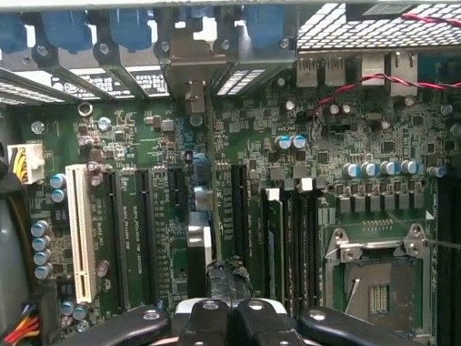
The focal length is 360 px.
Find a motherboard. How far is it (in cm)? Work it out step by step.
Position in the image: (314, 204)
Edge pixels: (28, 192), (436, 202)
Size in the image = √((436 - 28)² + (202 - 192)²) = 408 px
Physical size ≈ 27.5 cm
Depth = focal length × physical size / size in the image = 360 × 27.5 / 408 = 24.3 cm
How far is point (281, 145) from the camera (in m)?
0.229
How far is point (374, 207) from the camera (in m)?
0.237
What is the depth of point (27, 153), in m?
0.206
